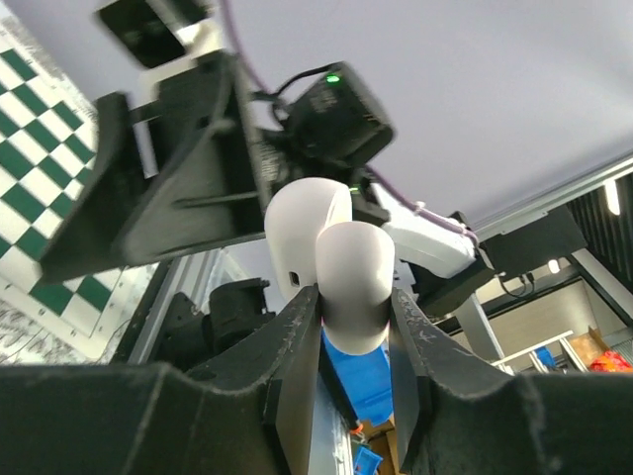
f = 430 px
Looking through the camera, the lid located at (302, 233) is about 13.2 cm away.
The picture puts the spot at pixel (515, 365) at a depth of 388.6 cm.
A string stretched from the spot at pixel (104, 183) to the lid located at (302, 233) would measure 15.1 cm.
